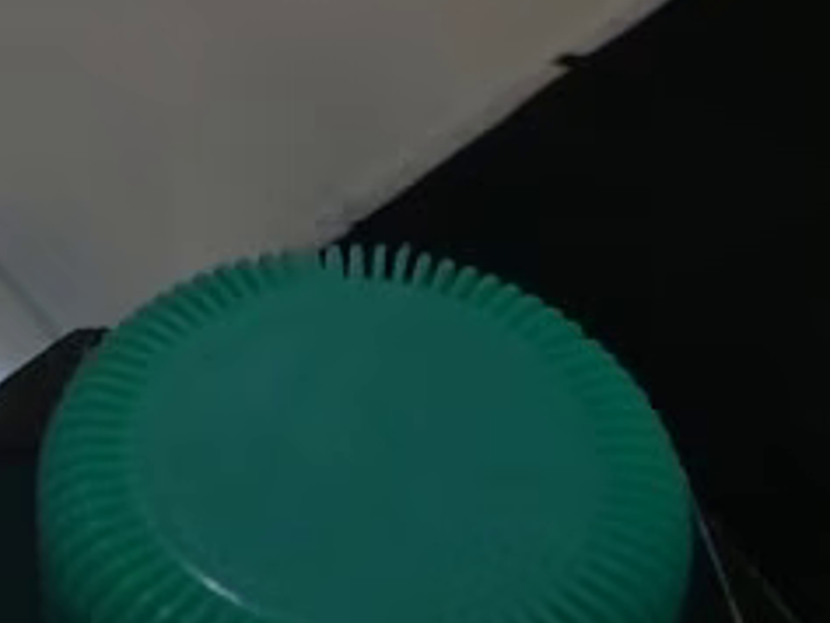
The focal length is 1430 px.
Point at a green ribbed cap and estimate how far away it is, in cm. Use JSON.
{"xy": [369, 537], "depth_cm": 6.4}
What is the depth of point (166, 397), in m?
0.070
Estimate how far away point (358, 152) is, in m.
1.026
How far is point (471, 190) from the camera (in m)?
0.999
